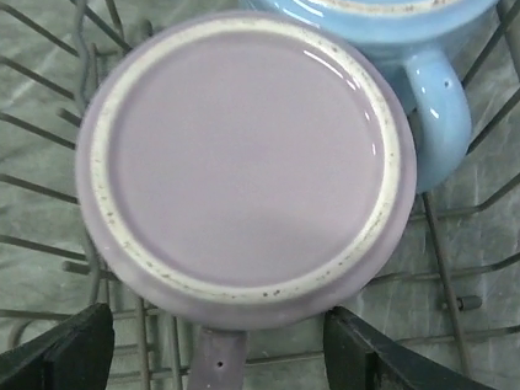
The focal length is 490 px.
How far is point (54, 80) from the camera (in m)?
0.259
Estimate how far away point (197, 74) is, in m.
0.149
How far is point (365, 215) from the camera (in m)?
0.136
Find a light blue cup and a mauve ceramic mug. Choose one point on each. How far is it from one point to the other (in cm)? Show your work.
Light blue cup: at (408, 16), depth ~ 15.6 cm
Mauve ceramic mug: at (247, 158), depth ~ 14.2 cm
Gap in the image plane ~ 7.2 cm
Depth gap = 15.6 - 14.2 = 1.4 cm
Total distance = sqrt(gap in the image plane**2 + depth gap**2) = sqrt(7.2**2 + 1.4**2) = 7.3 cm
